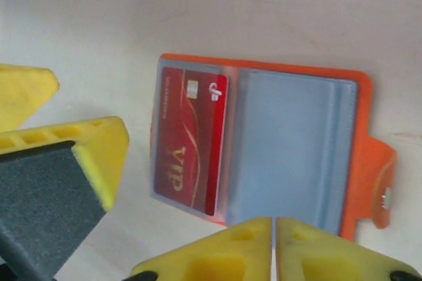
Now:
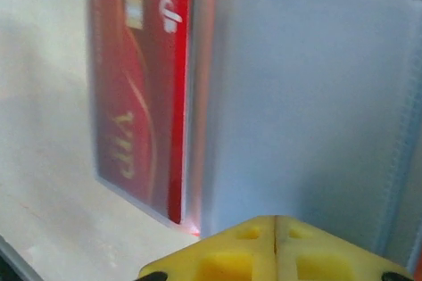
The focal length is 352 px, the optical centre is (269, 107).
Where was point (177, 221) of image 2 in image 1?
[211, 214]
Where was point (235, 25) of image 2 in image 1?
[249, 95]
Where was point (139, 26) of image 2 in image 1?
[195, 97]
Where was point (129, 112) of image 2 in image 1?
[183, 148]
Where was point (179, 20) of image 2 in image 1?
[220, 94]
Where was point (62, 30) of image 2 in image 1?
[134, 101]
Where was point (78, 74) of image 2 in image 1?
[143, 128]
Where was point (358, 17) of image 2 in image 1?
[309, 89]
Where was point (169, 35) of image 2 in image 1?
[213, 102]
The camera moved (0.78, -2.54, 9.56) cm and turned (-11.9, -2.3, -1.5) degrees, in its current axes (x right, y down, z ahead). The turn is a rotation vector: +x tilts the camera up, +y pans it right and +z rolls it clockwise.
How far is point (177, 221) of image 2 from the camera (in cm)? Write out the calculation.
In image 1: (211, 214)
Lens distortion: small
Without the rotation = (211, 214) rotated by (11.9, 2.3, 1.5) degrees = (226, 136)
Parallax in y = 136 - 221 = -85 px
Pixels from centre = 136 - 107 = 29 px
Depth = (focal length * move down - pixels from centre * move ahead) / parallax = (352 * (-2.54) - 29 * 9.56) / (-85) = (-894.08 - 277.24) / (-85) = -1171.32 / (-85) = 13.8 cm
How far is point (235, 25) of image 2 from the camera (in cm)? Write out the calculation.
In image 1: (249, 95)
Lens distortion: small
Without the rotation = (249, 95) rotated by (11.9, 2.3, 1.5) degrees = (264, 20)
Parallax in x = 264 - 235 = 29 px
Pixels from centre = 264 - 269 = -5 px
Depth = (focal length * move right - pixels from centre * move ahead) / parallax = (352 * 0.78 - (-5) * 9.56) / 29 = (274.56 - (-47.8)) / 29 = 322.36 / 29 = 11.1 cm
